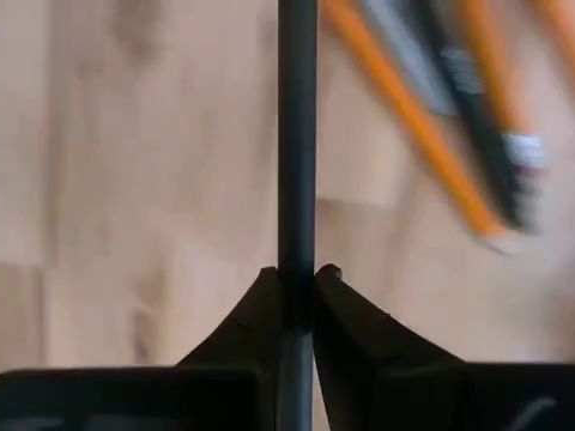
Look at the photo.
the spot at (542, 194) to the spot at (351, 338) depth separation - 10.1 centimetres.
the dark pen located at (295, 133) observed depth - 9.6 centimetres.
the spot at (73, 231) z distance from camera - 14.6 centimetres.
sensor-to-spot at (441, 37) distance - 15.0 centimetres.
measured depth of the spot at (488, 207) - 16.6 centimetres.
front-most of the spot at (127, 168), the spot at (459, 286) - The spot at (127, 168).
